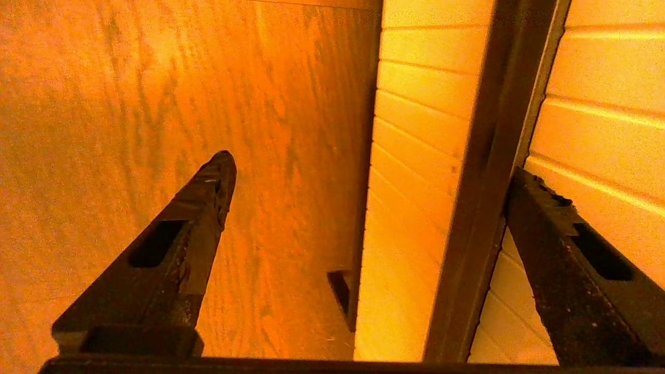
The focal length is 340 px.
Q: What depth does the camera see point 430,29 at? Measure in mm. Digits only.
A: 182
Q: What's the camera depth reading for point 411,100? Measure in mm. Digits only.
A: 212
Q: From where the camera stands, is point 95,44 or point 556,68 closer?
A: point 556,68
